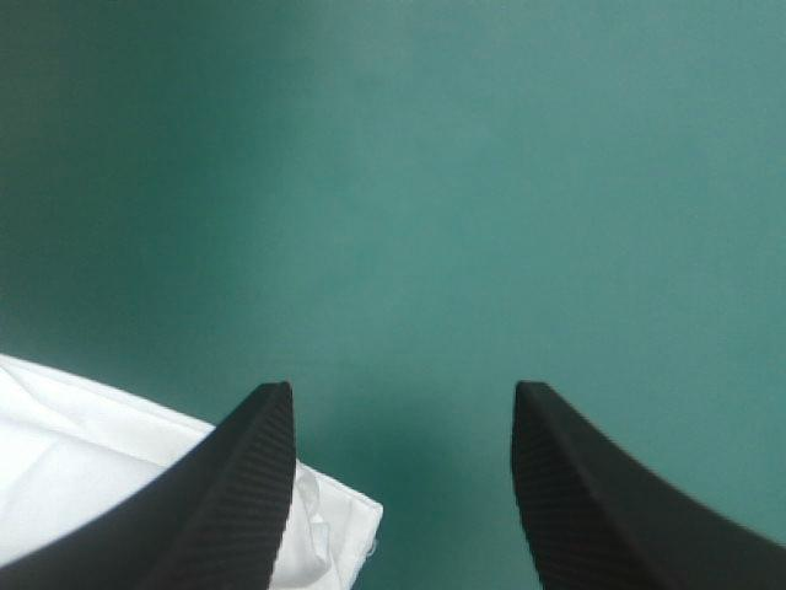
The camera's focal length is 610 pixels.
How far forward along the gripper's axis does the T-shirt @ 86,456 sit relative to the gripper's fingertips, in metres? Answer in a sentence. It's 0.085 m.
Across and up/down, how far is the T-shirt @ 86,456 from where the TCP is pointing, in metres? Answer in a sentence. Adjust 0.115 m left and 0.073 m down.
